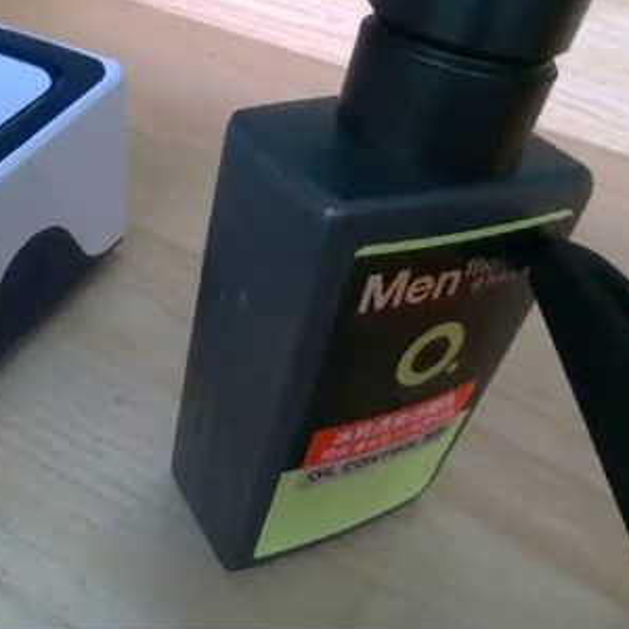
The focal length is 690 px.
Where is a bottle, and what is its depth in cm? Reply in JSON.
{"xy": [395, 185], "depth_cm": 10.2}
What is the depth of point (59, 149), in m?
0.19
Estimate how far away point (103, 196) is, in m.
0.22
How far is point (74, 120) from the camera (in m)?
0.19
